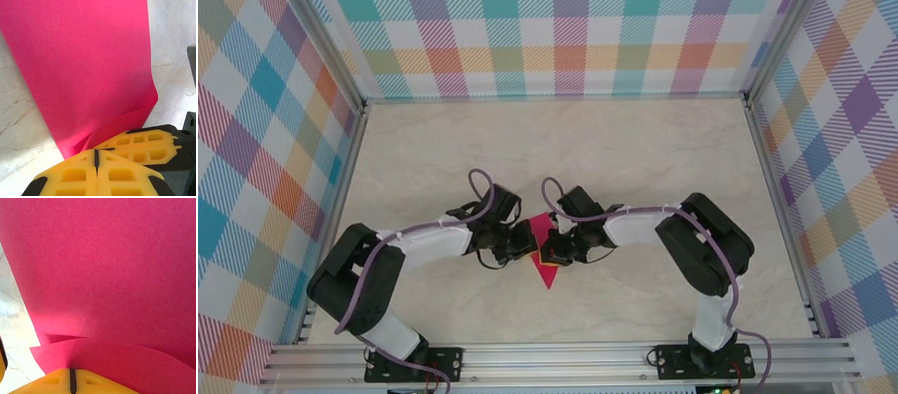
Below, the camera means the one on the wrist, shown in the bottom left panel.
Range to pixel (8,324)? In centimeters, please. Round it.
approx. 12 cm
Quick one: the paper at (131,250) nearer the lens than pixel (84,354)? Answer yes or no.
yes
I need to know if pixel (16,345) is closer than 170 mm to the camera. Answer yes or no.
yes
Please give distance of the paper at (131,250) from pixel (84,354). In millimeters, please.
approx. 43 mm
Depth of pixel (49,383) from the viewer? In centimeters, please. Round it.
approx. 8 cm
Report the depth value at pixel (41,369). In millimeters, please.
approx. 112 mm
